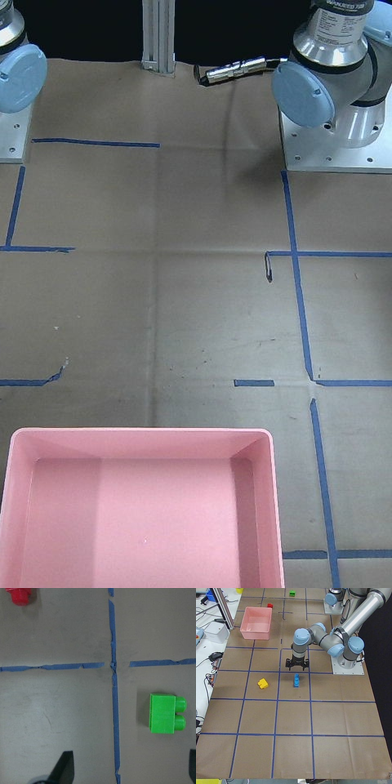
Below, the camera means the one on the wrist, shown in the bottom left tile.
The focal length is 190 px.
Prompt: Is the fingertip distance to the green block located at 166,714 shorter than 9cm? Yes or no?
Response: No

